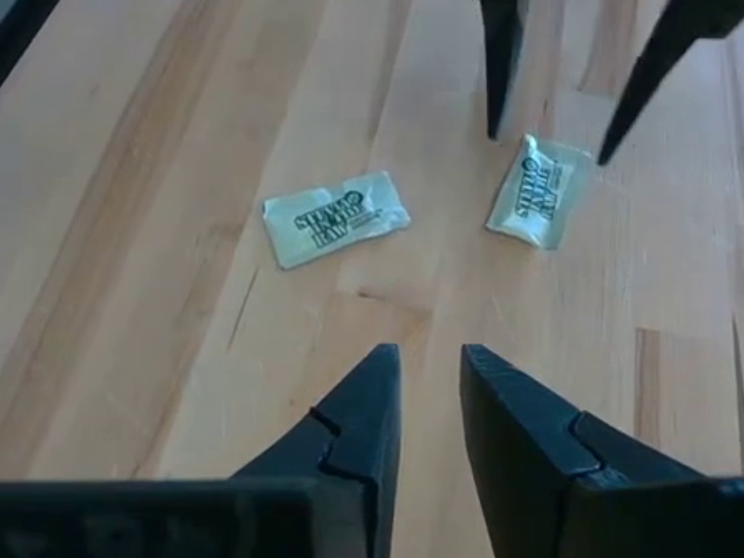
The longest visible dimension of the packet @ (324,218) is 61 millimeters.
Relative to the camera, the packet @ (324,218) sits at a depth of 243 millimeters.
